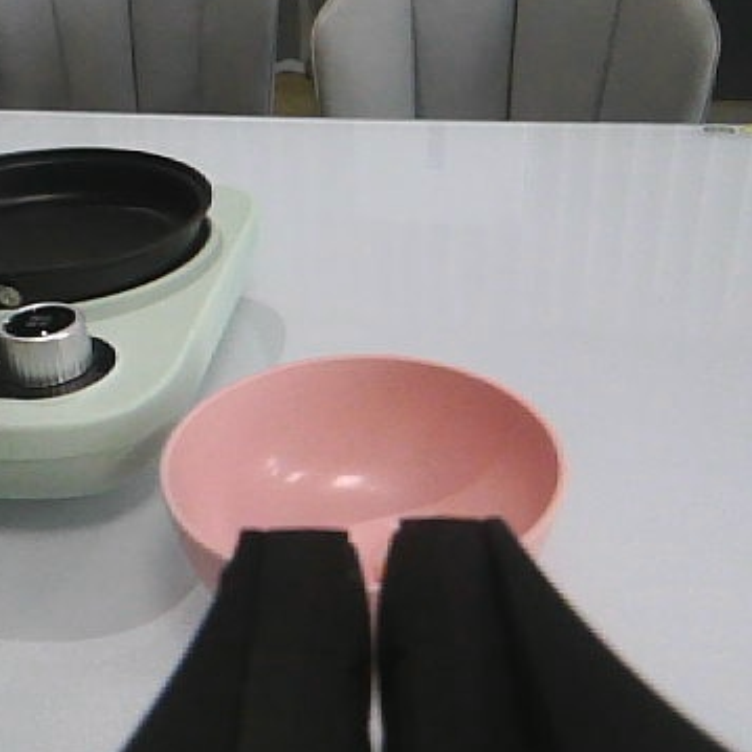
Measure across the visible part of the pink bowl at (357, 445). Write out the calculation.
Real size ≈ 13.0 cm
Edges: (162, 473), (562, 473)
Apparent size = 562 − 162 = 400 px
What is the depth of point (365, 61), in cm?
126.0
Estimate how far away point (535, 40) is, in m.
1.288
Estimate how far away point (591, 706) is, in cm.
7.6
